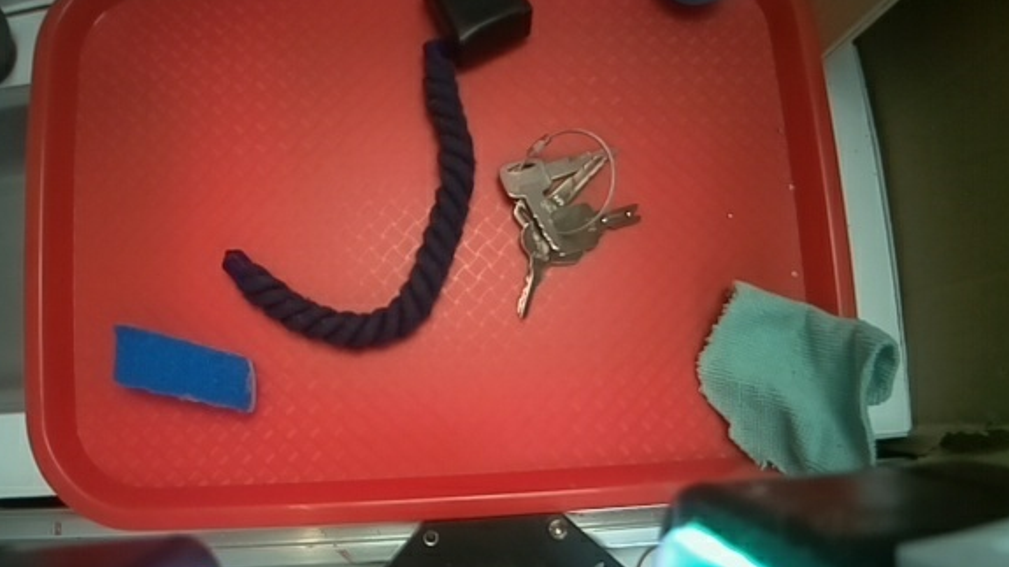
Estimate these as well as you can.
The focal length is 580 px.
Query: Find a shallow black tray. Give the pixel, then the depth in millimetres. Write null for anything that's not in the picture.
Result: null
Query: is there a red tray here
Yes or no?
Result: Yes
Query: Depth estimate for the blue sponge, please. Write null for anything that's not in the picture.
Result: Roughly 280 mm
